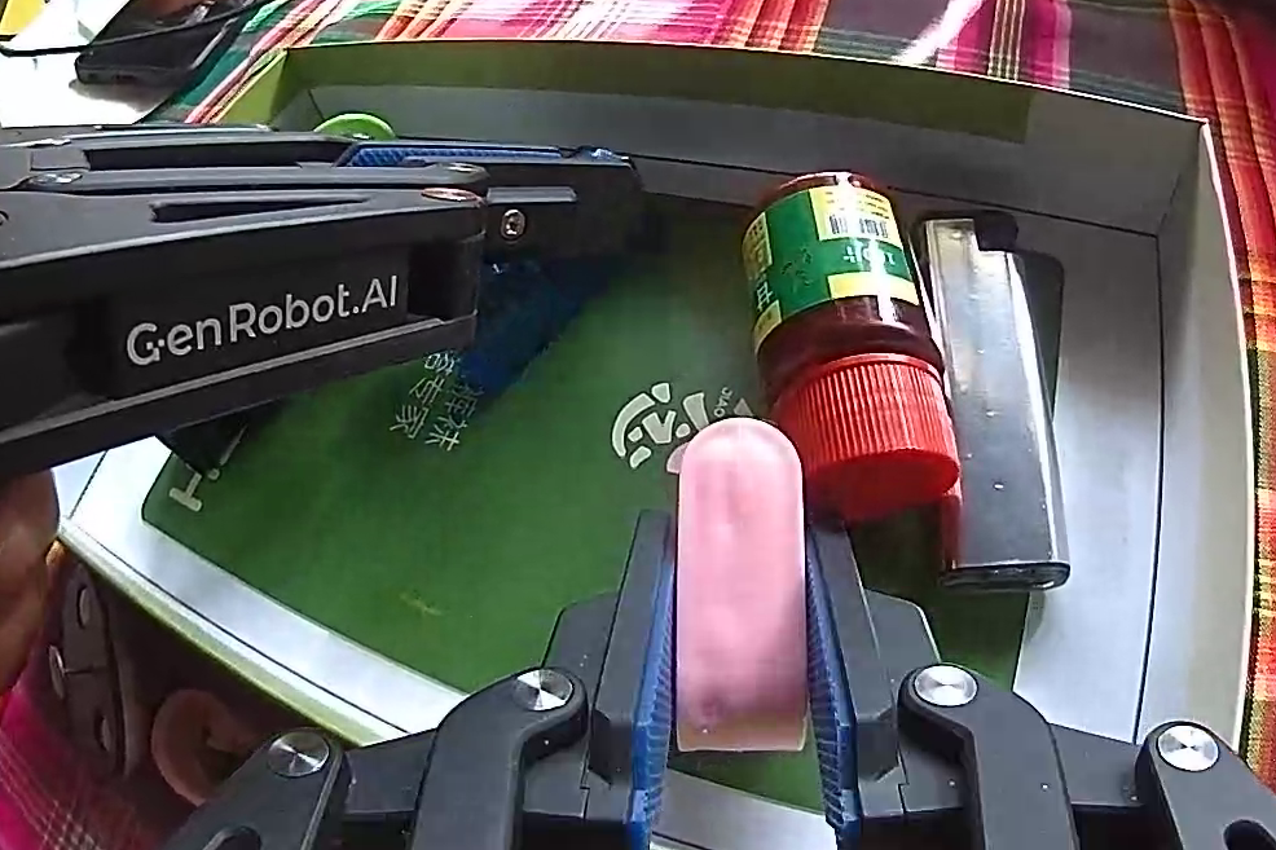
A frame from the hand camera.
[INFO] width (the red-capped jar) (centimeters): 2.8
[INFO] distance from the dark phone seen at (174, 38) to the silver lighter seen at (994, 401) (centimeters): 35.4
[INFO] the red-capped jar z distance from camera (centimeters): 12.4
